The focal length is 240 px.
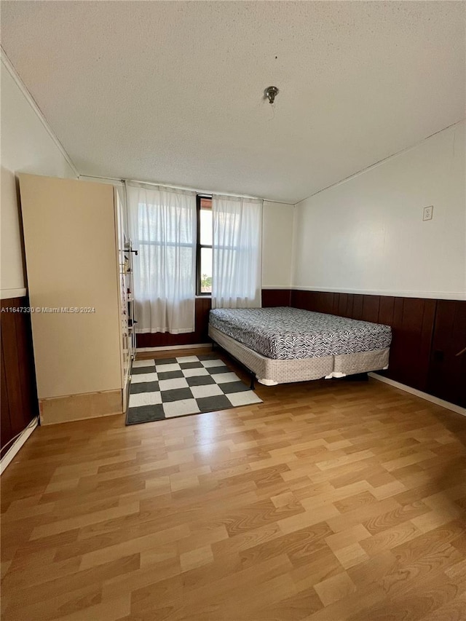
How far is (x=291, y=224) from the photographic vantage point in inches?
175

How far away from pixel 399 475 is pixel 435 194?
242cm

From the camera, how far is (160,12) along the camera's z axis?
49.5 inches

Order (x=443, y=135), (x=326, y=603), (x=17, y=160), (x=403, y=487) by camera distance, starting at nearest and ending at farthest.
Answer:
(x=326, y=603) < (x=403, y=487) < (x=17, y=160) < (x=443, y=135)

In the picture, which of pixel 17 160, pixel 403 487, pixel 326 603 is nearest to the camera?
pixel 326 603

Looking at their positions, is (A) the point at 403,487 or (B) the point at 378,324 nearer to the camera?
(A) the point at 403,487

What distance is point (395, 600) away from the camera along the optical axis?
2.81 feet

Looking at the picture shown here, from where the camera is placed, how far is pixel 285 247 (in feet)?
14.6

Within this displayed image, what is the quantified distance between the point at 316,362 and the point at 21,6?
9.57 feet

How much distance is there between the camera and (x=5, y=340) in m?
1.53

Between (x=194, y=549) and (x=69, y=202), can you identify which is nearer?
(x=194, y=549)

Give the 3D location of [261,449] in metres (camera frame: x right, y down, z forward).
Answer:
(0.19, 0.93, 1.62)

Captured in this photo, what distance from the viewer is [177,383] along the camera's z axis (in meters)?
2.61

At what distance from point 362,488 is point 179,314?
3064 millimetres

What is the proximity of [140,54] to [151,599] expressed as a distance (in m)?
2.67

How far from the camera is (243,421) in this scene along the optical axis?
1945 millimetres

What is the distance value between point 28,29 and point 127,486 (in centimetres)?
256

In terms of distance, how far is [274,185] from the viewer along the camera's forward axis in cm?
354

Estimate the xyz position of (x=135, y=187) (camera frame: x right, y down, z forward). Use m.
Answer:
(-1.38, -1.73, 3.44)

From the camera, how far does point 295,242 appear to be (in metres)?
4.41

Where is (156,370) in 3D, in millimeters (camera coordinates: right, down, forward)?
(-928, 728, 2973)

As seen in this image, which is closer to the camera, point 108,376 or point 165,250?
point 108,376

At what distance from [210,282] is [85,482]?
3.11 meters
